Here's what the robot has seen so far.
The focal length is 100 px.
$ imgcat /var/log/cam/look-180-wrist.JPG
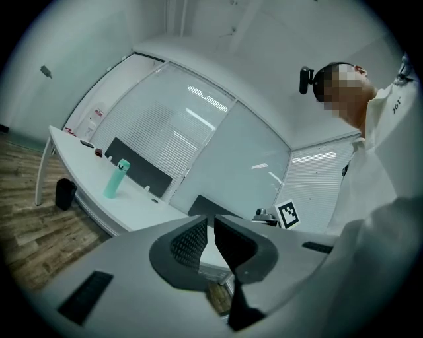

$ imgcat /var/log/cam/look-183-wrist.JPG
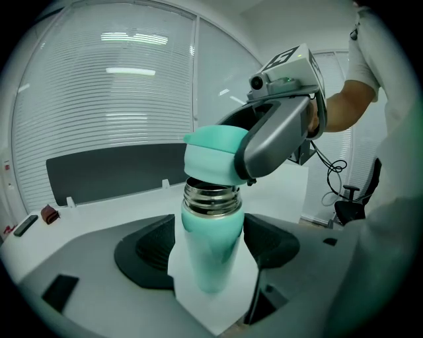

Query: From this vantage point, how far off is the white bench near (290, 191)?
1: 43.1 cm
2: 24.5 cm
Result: 1
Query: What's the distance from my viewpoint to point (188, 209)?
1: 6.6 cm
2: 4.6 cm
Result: 1
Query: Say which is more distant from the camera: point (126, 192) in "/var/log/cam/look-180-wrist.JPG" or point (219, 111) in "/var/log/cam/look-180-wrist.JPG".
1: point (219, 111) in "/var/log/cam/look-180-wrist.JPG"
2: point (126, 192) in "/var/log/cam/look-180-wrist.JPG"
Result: 1
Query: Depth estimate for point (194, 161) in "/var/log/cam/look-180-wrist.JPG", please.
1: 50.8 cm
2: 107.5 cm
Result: 2
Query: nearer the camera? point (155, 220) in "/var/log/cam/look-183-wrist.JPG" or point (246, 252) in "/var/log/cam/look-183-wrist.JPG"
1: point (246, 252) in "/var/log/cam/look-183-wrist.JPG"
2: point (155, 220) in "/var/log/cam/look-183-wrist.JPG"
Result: 2
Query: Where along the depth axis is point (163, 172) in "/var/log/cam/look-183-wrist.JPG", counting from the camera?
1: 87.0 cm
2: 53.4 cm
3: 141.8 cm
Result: 2
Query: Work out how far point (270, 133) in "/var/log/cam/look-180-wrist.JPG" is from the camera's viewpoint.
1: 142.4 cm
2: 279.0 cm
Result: 1
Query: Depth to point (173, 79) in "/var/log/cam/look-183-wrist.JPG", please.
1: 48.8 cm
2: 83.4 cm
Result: 1
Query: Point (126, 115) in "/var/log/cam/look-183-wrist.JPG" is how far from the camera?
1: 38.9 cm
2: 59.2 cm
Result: 1
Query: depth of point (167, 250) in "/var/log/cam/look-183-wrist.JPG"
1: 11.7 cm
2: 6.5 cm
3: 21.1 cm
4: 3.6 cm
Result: 2
